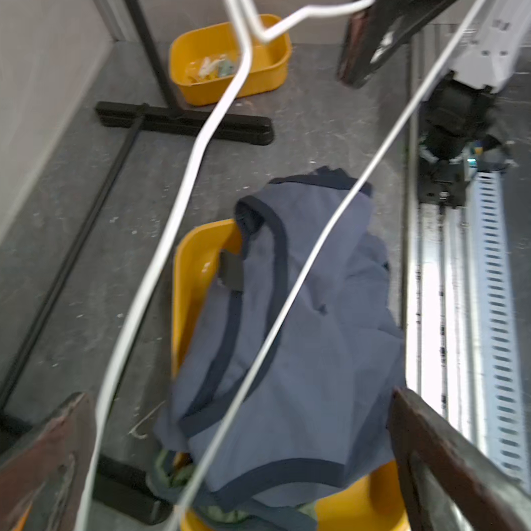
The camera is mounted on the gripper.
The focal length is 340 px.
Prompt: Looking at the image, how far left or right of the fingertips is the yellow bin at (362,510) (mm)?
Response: 133 millimeters right.

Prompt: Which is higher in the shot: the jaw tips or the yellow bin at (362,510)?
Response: The jaw tips are higher in the shot.

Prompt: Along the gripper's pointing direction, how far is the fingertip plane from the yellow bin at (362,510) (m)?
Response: It's 0.131 meters.

